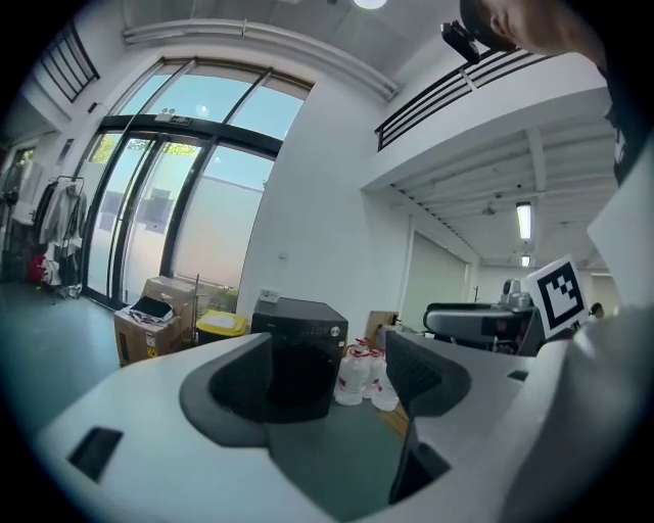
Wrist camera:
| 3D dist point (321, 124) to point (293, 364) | 2.67 m. |
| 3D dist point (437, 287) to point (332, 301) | 2.74 m. |
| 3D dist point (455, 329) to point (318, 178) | 1.94 m. |
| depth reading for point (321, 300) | 1.75 m. |
